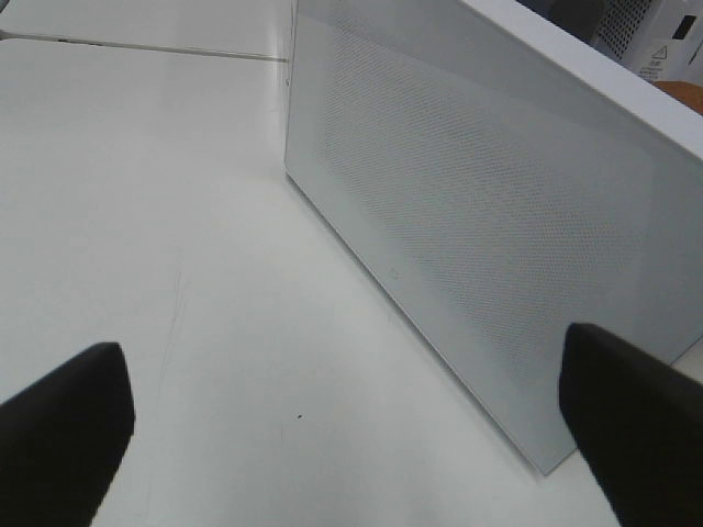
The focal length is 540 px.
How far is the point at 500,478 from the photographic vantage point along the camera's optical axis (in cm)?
30.9

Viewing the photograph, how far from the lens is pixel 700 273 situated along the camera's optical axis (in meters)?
0.193

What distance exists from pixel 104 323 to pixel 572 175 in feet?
0.965

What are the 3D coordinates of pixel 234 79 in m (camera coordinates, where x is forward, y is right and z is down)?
(0.567, -0.120, -0.167)

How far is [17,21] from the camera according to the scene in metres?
0.609

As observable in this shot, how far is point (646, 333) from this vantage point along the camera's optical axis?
220 millimetres

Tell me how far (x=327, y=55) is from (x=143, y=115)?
0.784 ft

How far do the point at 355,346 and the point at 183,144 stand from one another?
0.253 meters

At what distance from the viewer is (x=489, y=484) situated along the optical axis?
12.05 inches

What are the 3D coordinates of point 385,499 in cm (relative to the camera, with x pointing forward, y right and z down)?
(29.6, 1.9, 14.0)

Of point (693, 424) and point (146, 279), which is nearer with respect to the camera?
point (693, 424)

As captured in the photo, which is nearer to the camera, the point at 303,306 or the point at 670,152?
the point at 670,152

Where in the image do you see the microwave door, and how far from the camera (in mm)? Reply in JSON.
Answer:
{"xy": [483, 210], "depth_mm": 275}

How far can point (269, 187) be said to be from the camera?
1.506ft

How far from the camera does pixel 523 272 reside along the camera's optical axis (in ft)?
0.875

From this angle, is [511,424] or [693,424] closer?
[693,424]

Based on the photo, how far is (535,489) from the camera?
1.005 feet

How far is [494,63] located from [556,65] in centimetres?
3.2
